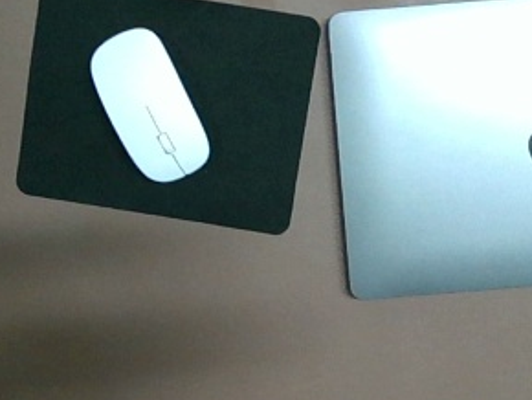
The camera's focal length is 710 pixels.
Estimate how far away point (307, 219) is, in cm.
53.0
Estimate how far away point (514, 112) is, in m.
0.51
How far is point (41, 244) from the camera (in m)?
0.53
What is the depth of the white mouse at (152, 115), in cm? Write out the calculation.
True size ~ 11.0 cm
Opposite edges: (113, 37), (182, 174)
Size in pixels = sqrt((182 - 113)**2 + (174 - 37)**2) = 153 px
Distance = focal length * true size / size in pixels = 710 * 11.0 / 153 = 51.0 cm
